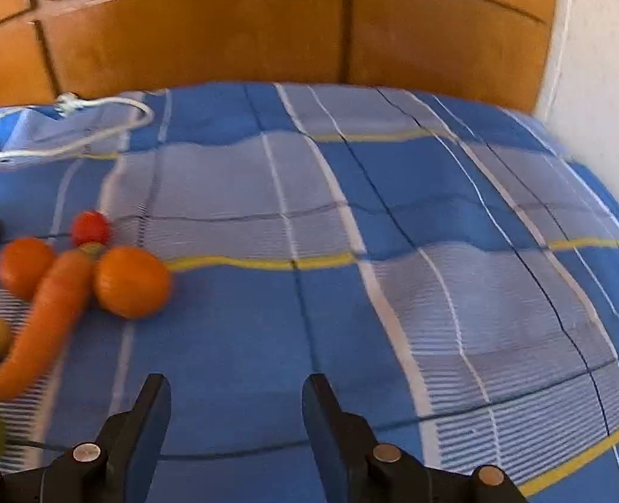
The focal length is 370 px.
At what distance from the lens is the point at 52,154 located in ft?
0.875

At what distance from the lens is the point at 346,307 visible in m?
0.195

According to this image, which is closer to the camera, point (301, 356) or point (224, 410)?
point (224, 410)

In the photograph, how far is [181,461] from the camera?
123 millimetres

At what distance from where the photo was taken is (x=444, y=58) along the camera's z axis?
0.472m

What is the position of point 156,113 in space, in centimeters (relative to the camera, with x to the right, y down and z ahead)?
(-16.1, -15.7, 35.9)

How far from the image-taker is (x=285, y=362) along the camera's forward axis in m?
0.167

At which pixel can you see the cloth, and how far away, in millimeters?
(452, 286), 202 millimeters

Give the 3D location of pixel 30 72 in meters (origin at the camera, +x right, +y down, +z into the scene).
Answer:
(-0.355, -0.258, 0.343)

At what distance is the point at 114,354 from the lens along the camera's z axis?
158 millimetres

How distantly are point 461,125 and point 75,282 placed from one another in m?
0.425

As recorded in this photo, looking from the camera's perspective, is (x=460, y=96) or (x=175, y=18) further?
(x=460, y=96)

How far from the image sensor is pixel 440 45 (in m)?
0.457

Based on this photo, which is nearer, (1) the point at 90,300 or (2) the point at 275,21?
(1) the point at 90,300

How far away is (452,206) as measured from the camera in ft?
0.868

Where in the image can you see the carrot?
[44,319]

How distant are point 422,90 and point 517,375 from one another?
0.461 metres

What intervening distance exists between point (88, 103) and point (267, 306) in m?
0.382

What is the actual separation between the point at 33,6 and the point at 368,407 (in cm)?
54.9
